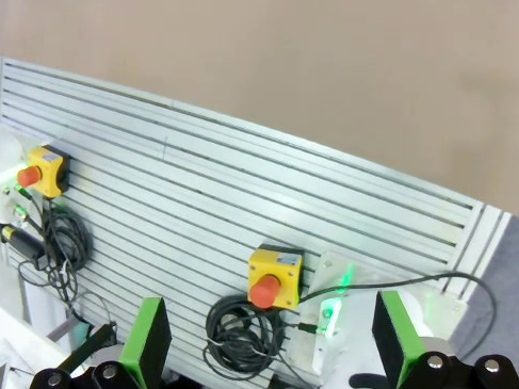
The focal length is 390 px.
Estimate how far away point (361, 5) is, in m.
0.332
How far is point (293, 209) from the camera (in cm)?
57.3
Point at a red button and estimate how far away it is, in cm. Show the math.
Pixel: (263, 292)
Edge pixels: (254, 304), (277, 280)
Size in the image = √((277 - 254)² + (304 - 280)²) = 33 px
Physical size ≈ 4.7 cm
Distance = focal length × physical size / size in the image = 390 × 4.7 / 33 = 55.5 cm
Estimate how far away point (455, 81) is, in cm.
32.5
